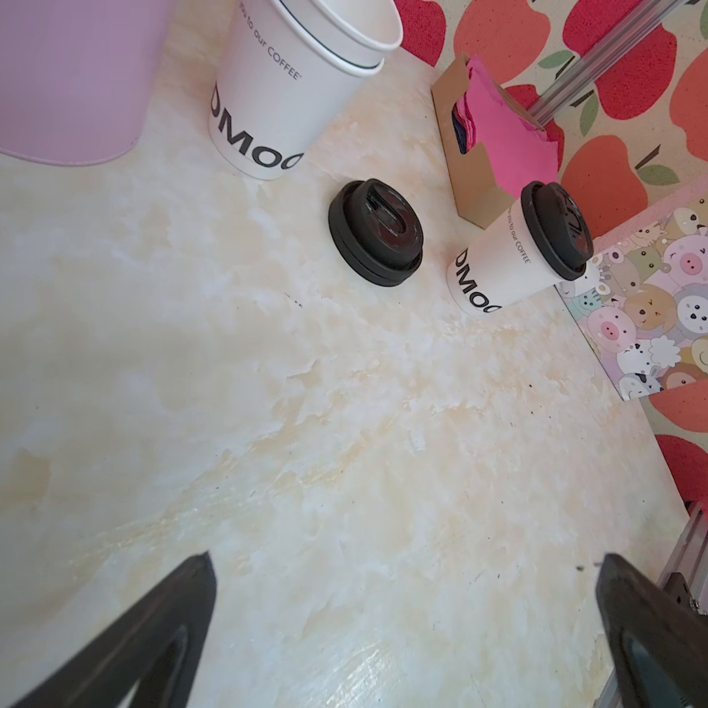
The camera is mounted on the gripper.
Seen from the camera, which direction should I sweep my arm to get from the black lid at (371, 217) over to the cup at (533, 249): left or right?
right
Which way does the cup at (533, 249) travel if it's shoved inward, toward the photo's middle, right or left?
left
